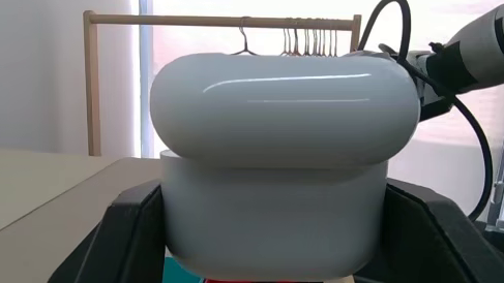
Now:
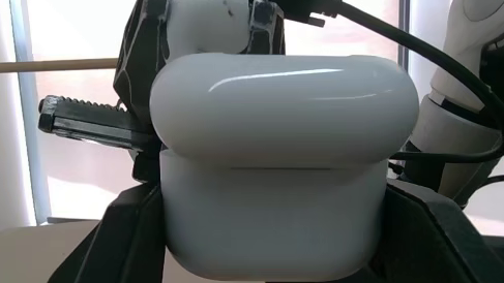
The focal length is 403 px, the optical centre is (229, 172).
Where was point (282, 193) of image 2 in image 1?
moved
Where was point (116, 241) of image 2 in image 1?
on the gripper
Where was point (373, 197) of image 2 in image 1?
on the gripper
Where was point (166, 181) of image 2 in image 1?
on the gripper
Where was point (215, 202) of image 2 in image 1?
moved
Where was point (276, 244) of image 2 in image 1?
moved
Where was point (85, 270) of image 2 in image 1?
on the gripper
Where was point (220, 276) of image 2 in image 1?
on the gripper
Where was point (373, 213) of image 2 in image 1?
on the gripper
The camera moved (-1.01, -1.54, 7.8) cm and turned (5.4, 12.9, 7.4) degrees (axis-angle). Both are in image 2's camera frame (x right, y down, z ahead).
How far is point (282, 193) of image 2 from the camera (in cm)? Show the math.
Match in image 1: it moved, so can't triangulate
Estimated depth ≈ 8.3 cm
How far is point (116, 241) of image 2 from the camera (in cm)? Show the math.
Match in image 1: it moves with the camera, so can't triangulate
Estimated depth ≈ 7.0 cm
